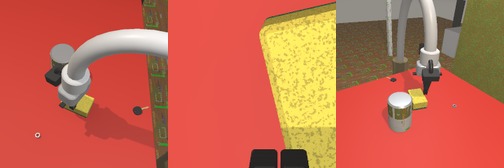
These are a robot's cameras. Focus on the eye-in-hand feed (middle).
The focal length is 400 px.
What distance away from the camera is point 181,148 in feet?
0.507

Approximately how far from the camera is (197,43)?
5.69 inches

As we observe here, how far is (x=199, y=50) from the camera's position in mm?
145

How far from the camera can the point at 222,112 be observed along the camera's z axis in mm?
150

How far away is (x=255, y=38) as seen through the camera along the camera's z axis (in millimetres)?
143

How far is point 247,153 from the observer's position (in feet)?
0.503
